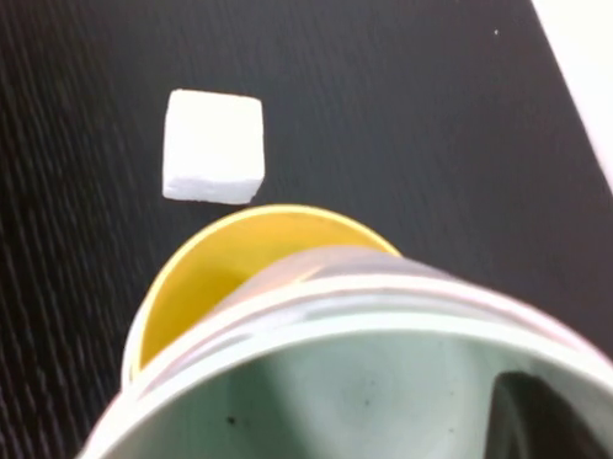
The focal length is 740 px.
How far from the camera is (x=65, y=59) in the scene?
349mm

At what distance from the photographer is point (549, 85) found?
0.45 metres

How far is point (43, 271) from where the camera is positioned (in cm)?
31.2

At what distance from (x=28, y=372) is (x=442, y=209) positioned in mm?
215

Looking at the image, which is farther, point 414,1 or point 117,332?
point 414,1

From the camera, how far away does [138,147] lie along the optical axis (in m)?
0.34

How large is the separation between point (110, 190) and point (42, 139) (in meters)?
0.04

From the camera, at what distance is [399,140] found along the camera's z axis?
1.296 feet

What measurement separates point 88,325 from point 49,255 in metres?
0.04

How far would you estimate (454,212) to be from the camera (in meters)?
0.39

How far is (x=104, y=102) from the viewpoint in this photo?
347 millimetres

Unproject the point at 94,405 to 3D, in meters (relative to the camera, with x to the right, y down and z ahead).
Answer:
(-0.087, 0.072, 0.301)

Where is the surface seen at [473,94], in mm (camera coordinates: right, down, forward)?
(93, -76, 423)

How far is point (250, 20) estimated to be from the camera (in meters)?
0.39

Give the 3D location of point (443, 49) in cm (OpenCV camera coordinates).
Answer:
(7.7, -10.2, 42.6)

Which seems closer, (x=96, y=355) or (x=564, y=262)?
(x=96, y=355)

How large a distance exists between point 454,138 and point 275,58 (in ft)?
0.35

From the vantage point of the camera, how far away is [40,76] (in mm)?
342

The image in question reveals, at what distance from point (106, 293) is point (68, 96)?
0.317 feet

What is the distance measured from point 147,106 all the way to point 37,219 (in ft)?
0.25
